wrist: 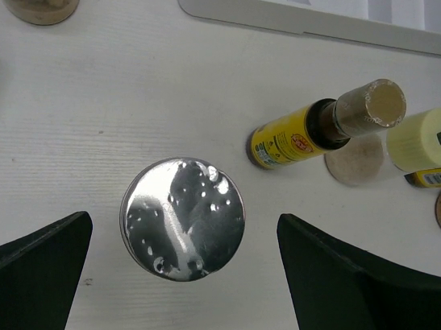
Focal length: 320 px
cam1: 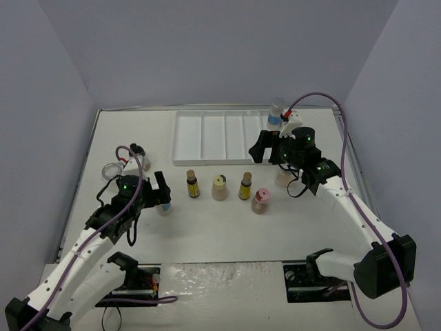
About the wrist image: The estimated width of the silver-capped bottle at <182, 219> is six centimetres.
